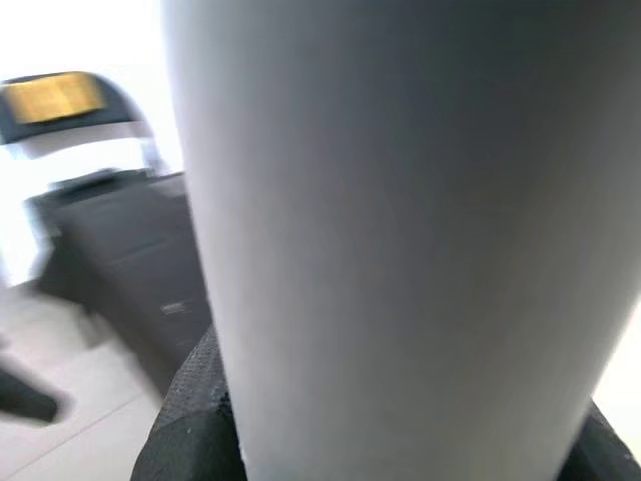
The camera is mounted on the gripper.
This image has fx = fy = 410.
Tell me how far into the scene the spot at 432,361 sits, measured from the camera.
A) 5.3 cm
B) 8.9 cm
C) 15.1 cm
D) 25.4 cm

A

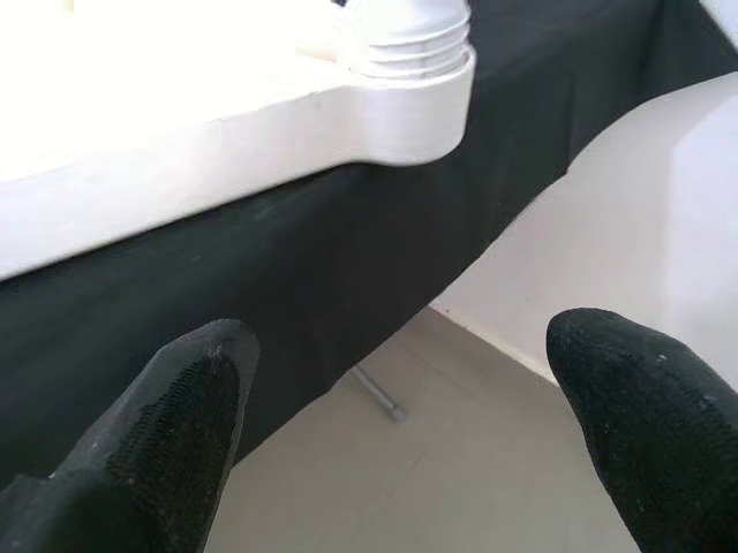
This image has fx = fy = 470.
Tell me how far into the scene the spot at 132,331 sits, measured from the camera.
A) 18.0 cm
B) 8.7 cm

A

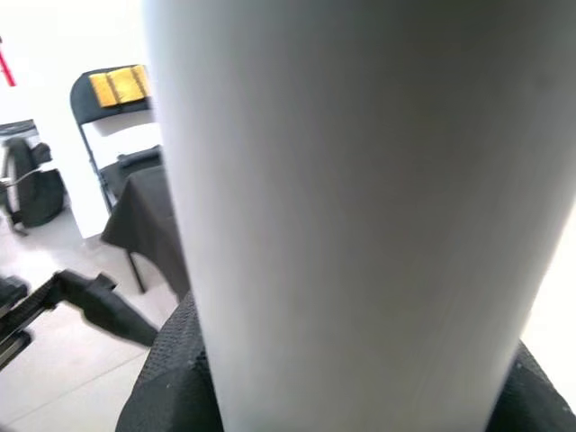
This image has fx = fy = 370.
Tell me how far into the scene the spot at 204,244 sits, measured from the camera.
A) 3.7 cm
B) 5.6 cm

B

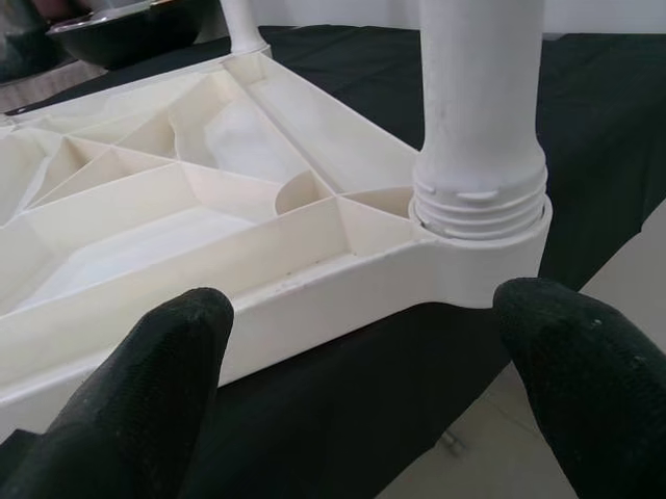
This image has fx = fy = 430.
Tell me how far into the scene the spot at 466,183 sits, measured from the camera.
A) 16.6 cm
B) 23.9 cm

A

